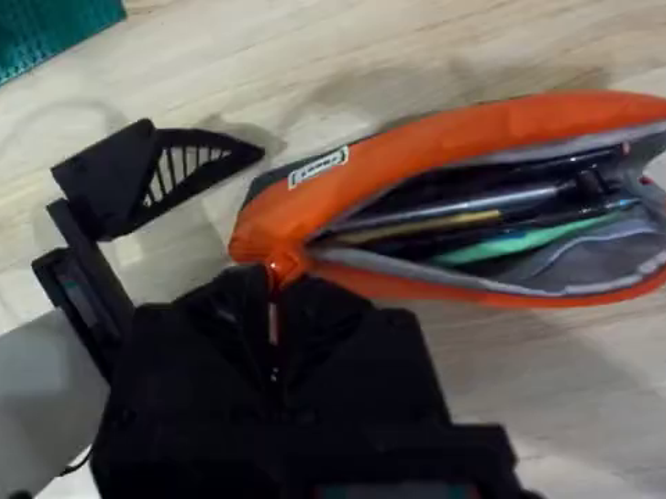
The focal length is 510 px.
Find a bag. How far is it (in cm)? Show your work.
Location: (615, 261)
Edges: (462, 108), (462, 300)
Size in pixels = 300 - 108 = 192 px
Real size ≈ 9.0 cm
Depth = focal length · real size / size in pixels = 510 · 9.0 / 192 = 23.9 cm
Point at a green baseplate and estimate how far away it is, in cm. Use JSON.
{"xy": [35, 28], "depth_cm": 35.3}
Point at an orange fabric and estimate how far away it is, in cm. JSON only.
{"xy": [469, 132], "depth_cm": 23.2}
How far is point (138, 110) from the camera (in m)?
0.348
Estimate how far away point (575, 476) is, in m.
0.318
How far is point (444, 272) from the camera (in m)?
0.234
